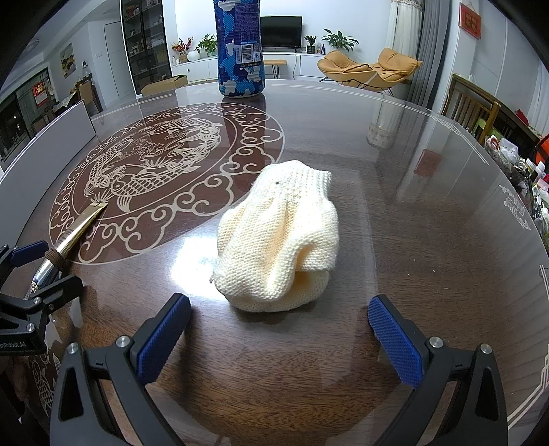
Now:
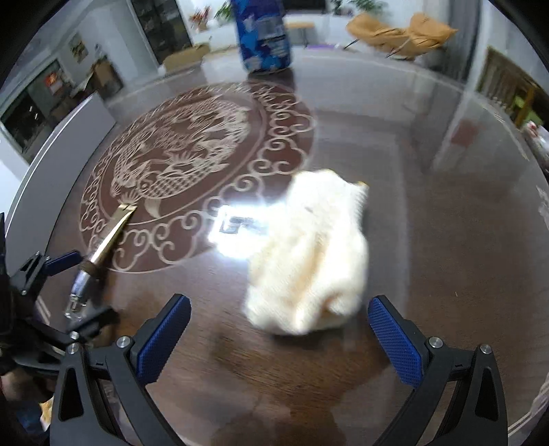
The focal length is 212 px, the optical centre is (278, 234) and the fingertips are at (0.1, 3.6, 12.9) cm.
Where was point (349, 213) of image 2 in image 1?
[317, 187]
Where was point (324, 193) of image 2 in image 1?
[292, 173]
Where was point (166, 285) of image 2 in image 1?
[128, 273]
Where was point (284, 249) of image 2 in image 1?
[254, 214]
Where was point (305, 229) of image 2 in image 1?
[274, 196]
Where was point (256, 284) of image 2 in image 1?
[225, 249]
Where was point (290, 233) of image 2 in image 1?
[259, 200]
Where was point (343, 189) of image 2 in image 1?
[310, 172]
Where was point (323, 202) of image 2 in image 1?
[291, 178]
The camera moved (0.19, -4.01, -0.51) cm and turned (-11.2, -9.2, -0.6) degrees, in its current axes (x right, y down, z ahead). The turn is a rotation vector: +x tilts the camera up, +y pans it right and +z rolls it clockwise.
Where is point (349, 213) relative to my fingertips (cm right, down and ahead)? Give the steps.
In image 1: (317, 187)
Lens distortion: small
Corrected for the turn = (317, 187) rotated by (11.2, 9.2, 0.6) degrees = (359, 138)
Parallax in y = 138 - 213 = -75 px
Pixels from centre = 138 - 234 = -96 px
Depth = (focal length * move down - pixels from centre * move ahead) / parallax = (212 * (-4.01) - (-96) * (-0.51)) / (-75) = (-850.12 - 48.96) / (-75) = -899.08 / (-75) = 12.0 cm
Right of the camera = (x - centre x) * depth / focal length = (349 - 278) * 12.0 / 212 = 4.0 cm
Down from the camera = (y - centre y) * depth / focal length = (213 - 234) * 12.0 / 212 = -1.2 cm
From the fingertips = (right, down, depth) - fingertips = (4.0, -1.2, 12.0) - (0.1, 3.6, 12.9) = (3.9, -4.8, -0.9) cm
If I closed now, would that point be between the fingertips? no
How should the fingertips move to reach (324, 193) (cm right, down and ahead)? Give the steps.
In image 1: (292, 173)
Lens distortion: small
Corrected for the turn = (292, 173) rotated by (11.2, 9.2, 0.6) degrees = (331, 123)
Parallax in y = 123 - 193 = -70 px
Pixels from centre = 123 - 234 = -111 px
Depth = (focal length * move down - pixels from centre * move ahead) / parallax = (212 * (-4.01) - (-111) * (-0.51)) / (-70) = (-850.12 - 56.61) / (-70) = -906.73 / (-70) = 13.0 cm
Right of the camera = (x - centre x) * depth / focal length = (324 - 278) * 13.0 / 212 = 2.8 cm
Down from the camera = (y - centre y) * depth / focal length = (193 - 234) * 13.0 / 212 = -2.5 cm
From the fingertips = (right, down, depth) - fingertips = (2.8, -2.5, 13.0) - (0.1, 3.6, 12.9) = (2.7, -6.1, 0.1) cm
If I closed now, would that point be between the fingertips? no
